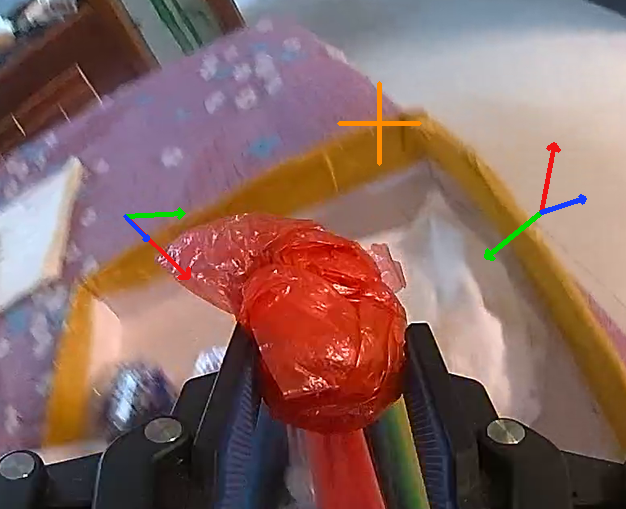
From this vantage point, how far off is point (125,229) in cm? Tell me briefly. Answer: The depth is 38.4 centimeters.
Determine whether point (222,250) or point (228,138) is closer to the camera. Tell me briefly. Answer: Point (222,250) is closest.
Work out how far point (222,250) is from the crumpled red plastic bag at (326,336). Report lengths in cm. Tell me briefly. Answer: Around 3.6 centimeters.
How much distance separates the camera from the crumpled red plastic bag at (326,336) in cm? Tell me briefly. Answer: Roughly 10.6 centimeters.
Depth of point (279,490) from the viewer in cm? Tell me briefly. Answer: Maybe 16.3 centimeters.
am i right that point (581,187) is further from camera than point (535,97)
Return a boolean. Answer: false
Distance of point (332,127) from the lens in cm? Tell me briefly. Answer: Maybe 36.0 centimeters.
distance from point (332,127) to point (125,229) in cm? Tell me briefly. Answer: Straight line: 18.5 centimeters.
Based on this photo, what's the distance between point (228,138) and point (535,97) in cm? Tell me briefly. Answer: I get 136.0 centimeters.
